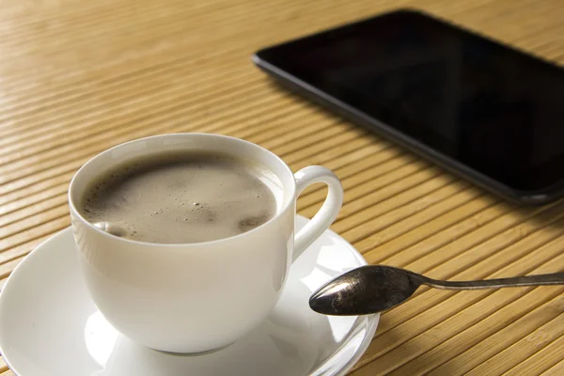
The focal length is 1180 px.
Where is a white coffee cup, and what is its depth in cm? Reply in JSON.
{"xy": [195, 271], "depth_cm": 39.6}
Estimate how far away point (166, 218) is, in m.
0.423
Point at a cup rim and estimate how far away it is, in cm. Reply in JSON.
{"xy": [181, 243], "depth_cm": 40.2}
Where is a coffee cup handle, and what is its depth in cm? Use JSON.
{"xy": [323, 211], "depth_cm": 45.7}
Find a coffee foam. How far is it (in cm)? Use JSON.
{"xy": [182, 197], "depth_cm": 43.8}
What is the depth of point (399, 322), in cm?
45.7
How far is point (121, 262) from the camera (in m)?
0.398
